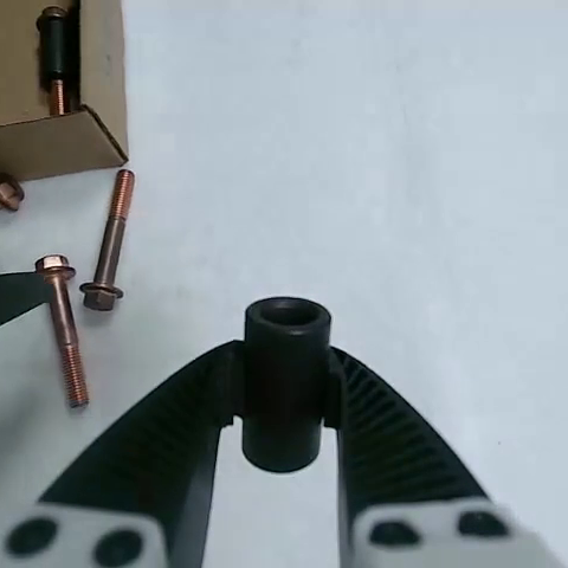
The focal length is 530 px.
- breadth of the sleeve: 2 cm
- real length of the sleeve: 4 cm
